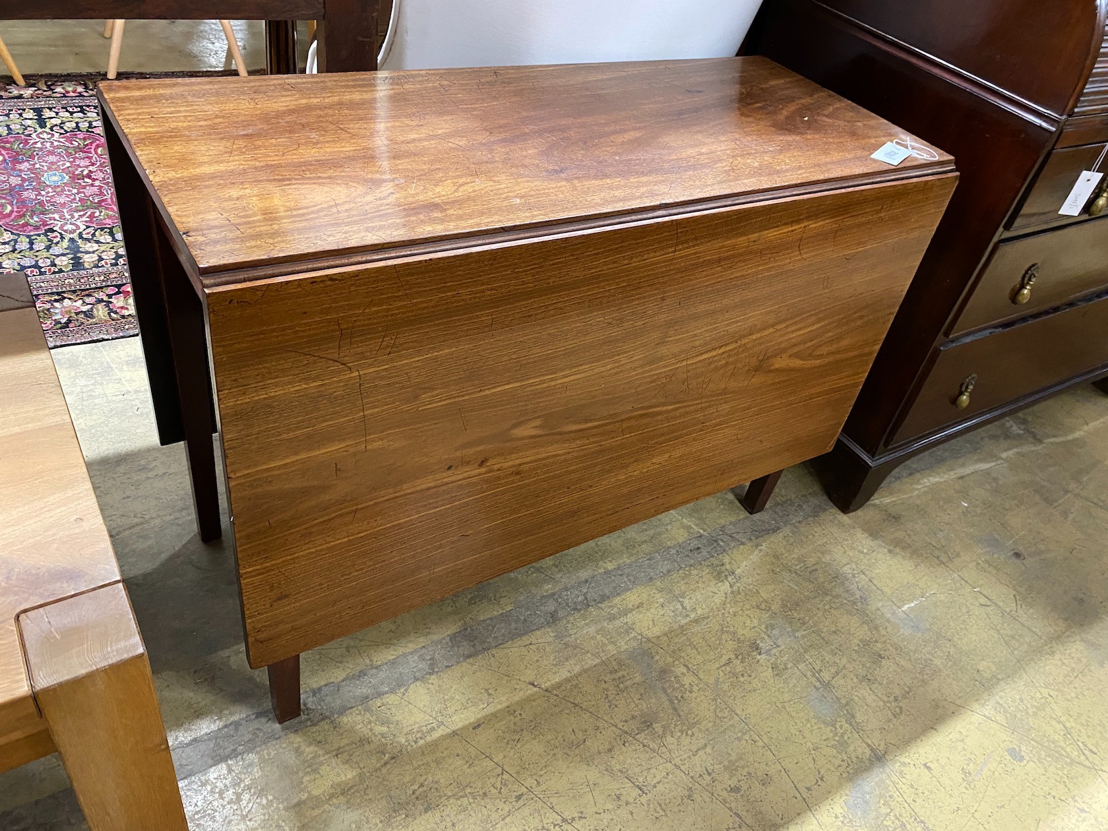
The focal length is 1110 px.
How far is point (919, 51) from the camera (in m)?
1.862
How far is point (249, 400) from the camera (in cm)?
126.1
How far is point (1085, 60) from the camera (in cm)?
166.3
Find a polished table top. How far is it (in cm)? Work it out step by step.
Position in the image: (479, 151)
Endpoints: (146, 171), (944, 157)
Size in the image = √((944 − 146)² + (171 − 157)²) = 798 px
True size ≈ 105.0 cm
Distance = focal length × true size / size in the image = 1110 × 105.0 / 798 = 146.1 cm
